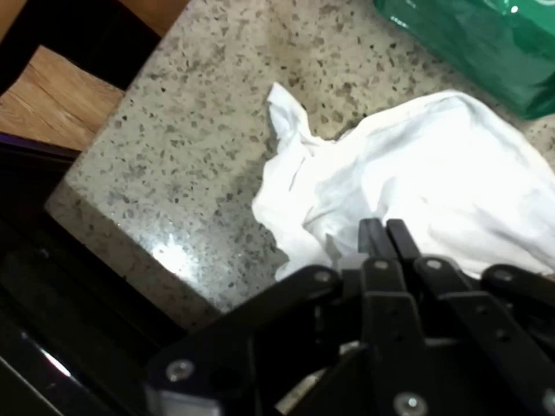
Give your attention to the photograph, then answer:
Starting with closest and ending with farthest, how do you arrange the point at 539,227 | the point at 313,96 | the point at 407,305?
the point at 407,305
the point at 539,227
the point at 313,96

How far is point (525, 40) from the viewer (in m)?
0.138

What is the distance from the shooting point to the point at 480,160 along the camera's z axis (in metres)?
0.178

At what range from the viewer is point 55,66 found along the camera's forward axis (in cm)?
122.0

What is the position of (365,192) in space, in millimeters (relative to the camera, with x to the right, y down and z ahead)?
(37, -7, 175)

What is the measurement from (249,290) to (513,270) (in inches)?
4.66

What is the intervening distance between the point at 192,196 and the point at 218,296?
5.0 centimetres

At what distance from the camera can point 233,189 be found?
0.669ft

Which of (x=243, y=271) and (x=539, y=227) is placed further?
(x=243, y=271)

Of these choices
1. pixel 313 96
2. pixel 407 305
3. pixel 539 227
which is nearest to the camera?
pixel 407 305

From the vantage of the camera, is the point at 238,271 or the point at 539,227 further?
the point at 238,271

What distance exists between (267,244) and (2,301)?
10.3cm

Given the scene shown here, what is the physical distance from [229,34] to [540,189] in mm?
158

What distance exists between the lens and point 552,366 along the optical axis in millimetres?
74

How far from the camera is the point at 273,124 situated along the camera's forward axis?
201 mm

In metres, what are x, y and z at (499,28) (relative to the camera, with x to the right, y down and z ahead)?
(0.077, -0.062, 0.141)

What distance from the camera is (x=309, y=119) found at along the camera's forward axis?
198mm

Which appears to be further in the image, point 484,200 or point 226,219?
point 226,219

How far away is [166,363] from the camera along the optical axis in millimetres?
87

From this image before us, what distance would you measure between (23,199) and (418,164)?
0.664 feet

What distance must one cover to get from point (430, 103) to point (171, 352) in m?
0.151

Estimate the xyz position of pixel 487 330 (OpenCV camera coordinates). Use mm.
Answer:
(44, 26, 85)

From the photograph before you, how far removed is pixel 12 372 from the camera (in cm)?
14.9
